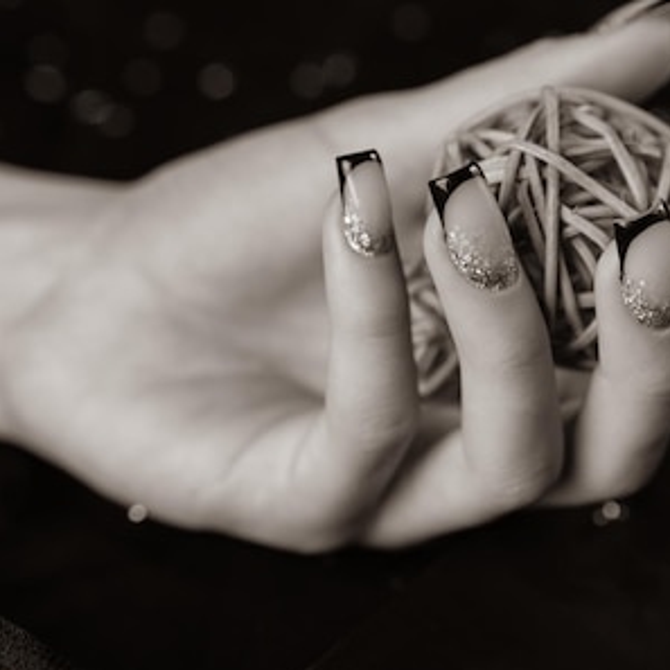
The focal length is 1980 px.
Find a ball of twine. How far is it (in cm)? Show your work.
Position in the image: (571, 208)
Endpoints: (416, 346), (668, 125)
Size in the image = sqrt((668 - 416)^2 + (346 - 125)^2) = 335 px
Real size: about 5.8 cm
Distance = focal length * real size / size in the image = 1980 * 5.8 / 335 = 34.3 cm
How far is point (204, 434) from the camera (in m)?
0.397
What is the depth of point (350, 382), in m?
0.359
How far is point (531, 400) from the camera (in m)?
0.356
